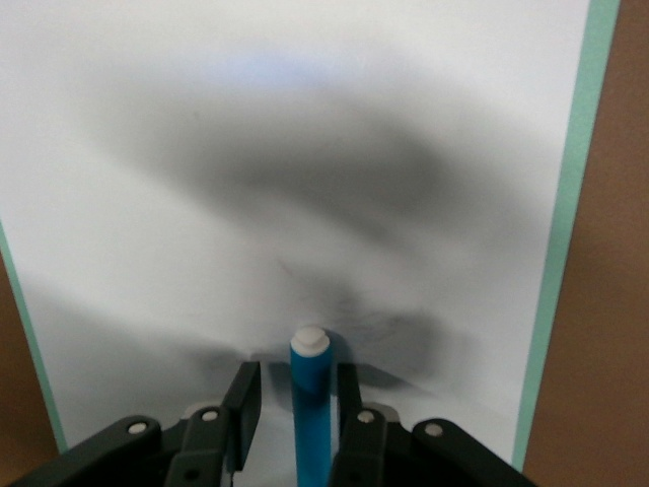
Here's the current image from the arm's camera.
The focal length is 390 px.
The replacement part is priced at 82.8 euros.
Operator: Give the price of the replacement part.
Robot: 82.8 euros
Operator: From the camera, how far is the spot at pixel (x=13, y=183)? (Unit: centimeters)
Robot: around 14.9 cm
Operator: The blue marker @ (x=311, y=407) vs the spot at pixel (x=524, y=85): how much deeper into the scene is the first? (Unit: centimeters)
Robot: around 3.1 cm
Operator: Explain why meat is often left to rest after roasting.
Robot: Resting lets the juices settle back into the meat so it stays moist when cut.
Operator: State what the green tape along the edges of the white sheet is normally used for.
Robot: Sticking or masking things
Operator: Measure the straight-line distance from the blue marker @ (x=311, y=407) to the spot at pixel (x=524, y=85). (Unit: centimeters)
Robot: around 13.8 cm
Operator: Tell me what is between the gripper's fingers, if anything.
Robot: A blue cylindrical object with a white end is between the gripper's fingers.
Operator: Which has the larger distance to the camera, the spot at pixel (x=131, y=247) or the spot at pixel (x=618, y=28)?
Robot: the spot at pixel (x=131, y=247)
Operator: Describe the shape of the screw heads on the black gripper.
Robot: Round
